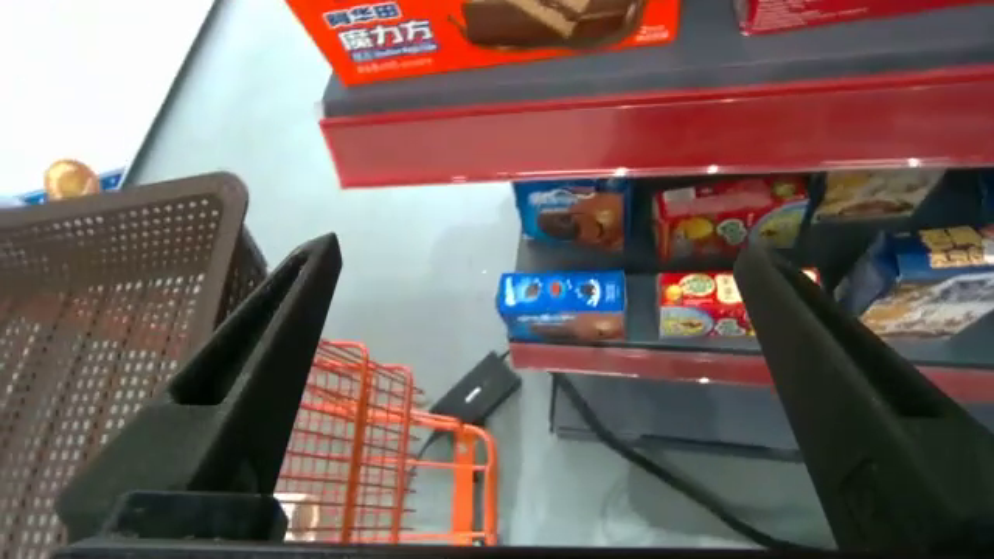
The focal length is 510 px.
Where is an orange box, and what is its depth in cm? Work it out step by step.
Position in the image: (392, 39)
Edges: (316, 42), (667, 42)
Size in pixels = 667 - 316 = 351 px
True size ≈ 16.9 cm
Depth = focal length × true size / size in pixels = 510 × 16.9 / 351 = 24.6 cm
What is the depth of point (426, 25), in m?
0.235
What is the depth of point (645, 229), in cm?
61.7
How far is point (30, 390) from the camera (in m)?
0.392
